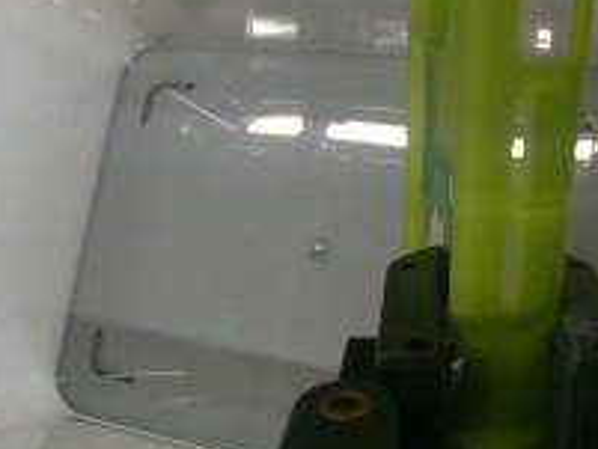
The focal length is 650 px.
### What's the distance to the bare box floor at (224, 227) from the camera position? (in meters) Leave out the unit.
0.272

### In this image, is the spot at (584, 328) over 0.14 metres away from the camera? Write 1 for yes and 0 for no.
0

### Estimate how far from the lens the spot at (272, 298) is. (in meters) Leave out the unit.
0.257

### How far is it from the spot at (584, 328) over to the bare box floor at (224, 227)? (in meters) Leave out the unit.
0.208

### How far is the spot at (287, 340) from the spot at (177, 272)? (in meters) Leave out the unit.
0.058

